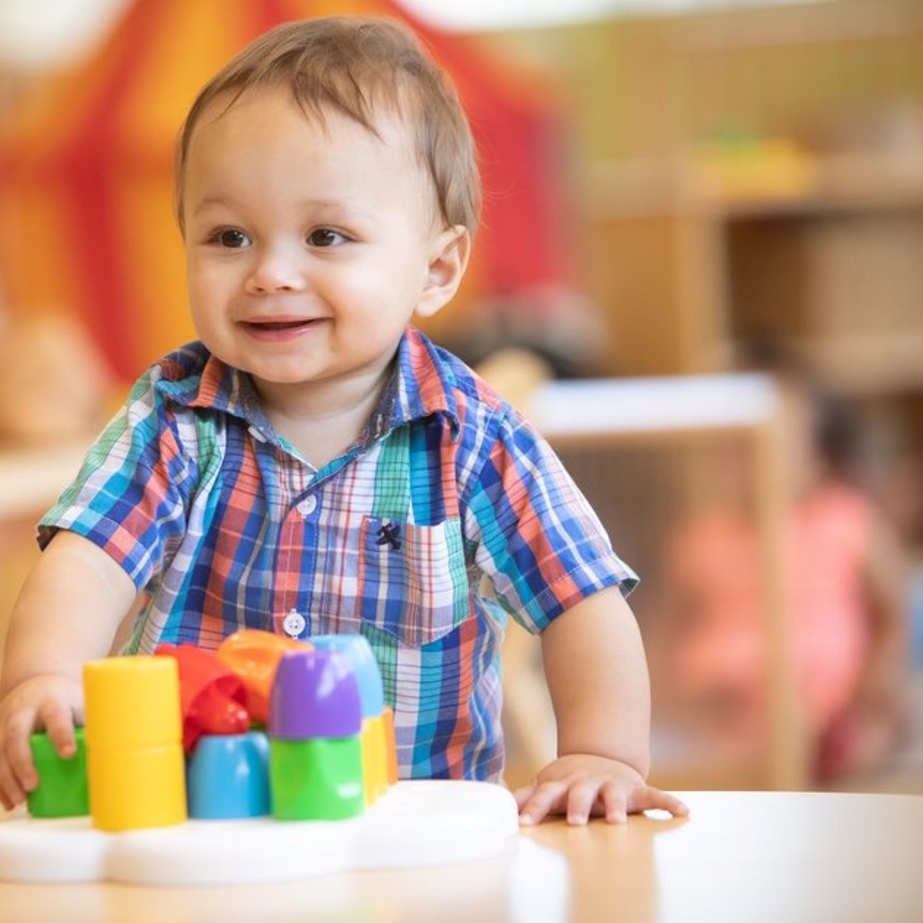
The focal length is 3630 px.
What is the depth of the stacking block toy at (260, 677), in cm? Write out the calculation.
Edge pixels: (301, 641), (253, 723)
Real span ~ 4.1 cm
Span in the image = sqrt((301 - 253)**2 + (723 - 641)**2) = 95 px
Depth = focal length * real span / span in the image = 3630 * 4.1 / 95 = 156.7 cm
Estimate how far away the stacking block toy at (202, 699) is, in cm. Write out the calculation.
Edge pixels: (158, 647), (190, 753)
Real span ~ 4.7 cm
Span in the image = sqrt((190 - 158)**2 + (753 - 647)**2) = 111 px
Depth = focal length * real span / span in the image = 3630 * 4.7 / 111 = 153.7 cm
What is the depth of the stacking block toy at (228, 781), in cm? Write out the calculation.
Edge pixels: (228, 735), (228, 820)
Real span ~ 3.6 cm
Span in the image = 820 - 735 = 85 px
Depth = focal length * real span / span in the image = 3630 * 3.6 / 85 = 153.7 cm
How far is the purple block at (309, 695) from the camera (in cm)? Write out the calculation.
Edge pixels: (270, 695), (359, 695)
Real span ~ 3.7 cm
Span in the image = 359 - 270 = 89 px
Depth = focal length * real span / span in the image = 3630 * 3.7 / 89 = 150.9 cm
